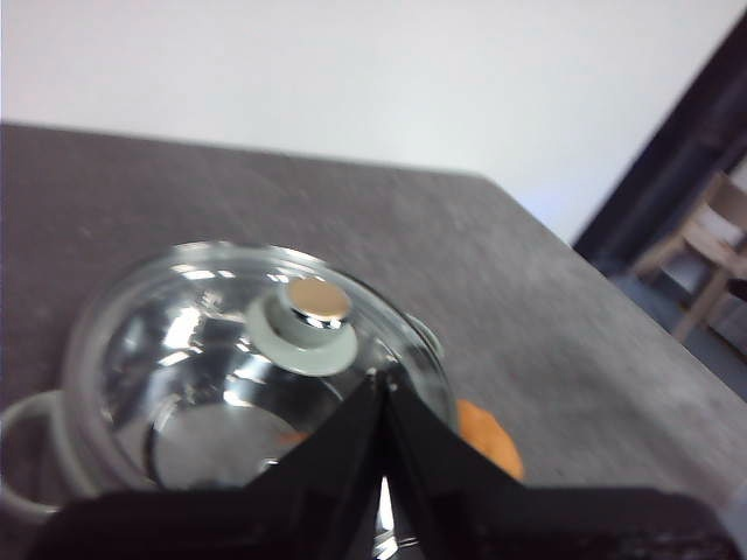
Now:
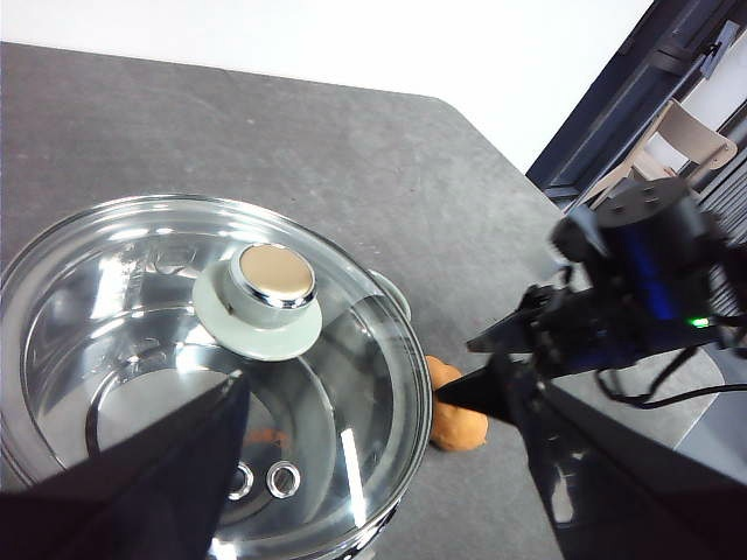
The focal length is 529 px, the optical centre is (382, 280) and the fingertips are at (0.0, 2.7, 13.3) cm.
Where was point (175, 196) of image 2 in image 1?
[234, 245]
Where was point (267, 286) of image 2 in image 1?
[309, 310]
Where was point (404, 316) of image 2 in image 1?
[436, 352]
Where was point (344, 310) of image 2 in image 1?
[374, 344]
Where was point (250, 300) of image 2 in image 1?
[295, 322]
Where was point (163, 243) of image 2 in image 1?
[221, 285]
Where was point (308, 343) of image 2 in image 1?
[344, 362]
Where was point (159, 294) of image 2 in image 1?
[213, 334]
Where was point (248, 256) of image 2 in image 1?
[294, 285]
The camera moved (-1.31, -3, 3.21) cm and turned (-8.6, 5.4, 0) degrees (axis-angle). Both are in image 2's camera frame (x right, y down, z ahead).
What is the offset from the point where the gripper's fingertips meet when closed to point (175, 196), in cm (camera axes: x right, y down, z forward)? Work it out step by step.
Match in image 1: (234, 245)
Lens distortion: small
Without the rotation = (234, 245) rotated by (8.6, -5.4, 0) degrees = (175, 161)
Parallax in y = 161 − 196 = -35 px
Pixels from centre = 161 − 280 = -119 px
Depth = (focal length × move down − pixels from centre × move ahead) ÷ parallax = (529 × (-3) − (-119) × 3.21) ÷ (-35) = (-1587 − (-381.99)) ÷ (-35) = -1205.01 ÷ (-35) = 34.4 cm
Right of the camera = (x − centre x) × depth ÷ focal length = (175 − 382) × 34.4 ÷ 529 = -13.5 cm
Down from the camera = (y − centre y) × depth ÷ focal length = (196 − 280) × 34.4 ÷ 529 = -5.5 cm
From the fingertips = (right, down, depth) − fingertips = (-13.5, -5.5, 34.4) − (0.0, 2.7, 13.3) = (-13.5, -8.2, 21.1) cm
Between the fingers? no
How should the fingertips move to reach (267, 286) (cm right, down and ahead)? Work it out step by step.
Match in image 1: (309, 310)
Lens distortion: small
Without the rotation = (309, 310) rotated by (8.6, -5.4, 0) degrees = (257, 230)
Parallax in y = 230 − 286 = -56 px
Pixels from centre = 230 − 280 = -50 px
Depth = (focal length × move down − pixels from centre × move ahead) ÷ parallax = (529 × (-3) − (-50) × 3.21) ÷ (-56) = (-1587 − (-160.5)) ÷ (-56) = -1426.5 ÷ (-56) = 25.5 cm
Right of the camera = (x − centre x) × depth ÷ focal length = (267 − 382) × 25.5 ÷ 529 = -5.5 cm
Down from the camera = (y − centre y) × depth ÷ focal length = (286 − 280) × 25.5 ÷ 529 = 0.3 cm
From the fingertips = (right, down, depth) − fingertips = (-5.5, 0.3, 25.5) − (0.0, 2.7, 13.3) = (-5.5, -2.4, 12.2) cm
Between the fingers? no
